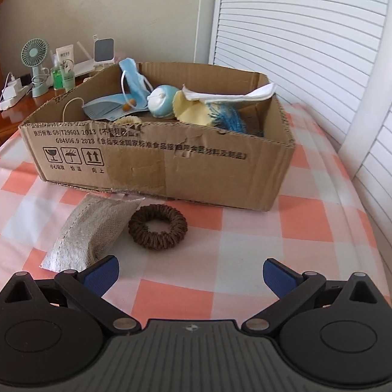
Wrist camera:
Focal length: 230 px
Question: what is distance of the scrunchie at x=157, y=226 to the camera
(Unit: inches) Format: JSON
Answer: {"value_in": 7.2}

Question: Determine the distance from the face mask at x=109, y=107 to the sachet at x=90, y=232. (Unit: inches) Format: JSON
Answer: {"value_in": 7.6}

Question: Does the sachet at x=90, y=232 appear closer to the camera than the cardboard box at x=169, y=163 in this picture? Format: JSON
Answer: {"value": true}

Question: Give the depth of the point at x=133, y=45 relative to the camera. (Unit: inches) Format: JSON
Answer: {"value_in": 28.7}

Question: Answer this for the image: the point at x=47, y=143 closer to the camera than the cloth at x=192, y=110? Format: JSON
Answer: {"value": true}

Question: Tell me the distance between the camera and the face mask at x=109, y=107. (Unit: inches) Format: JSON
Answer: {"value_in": 10.6}

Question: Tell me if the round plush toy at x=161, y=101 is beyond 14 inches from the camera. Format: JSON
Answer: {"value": false}

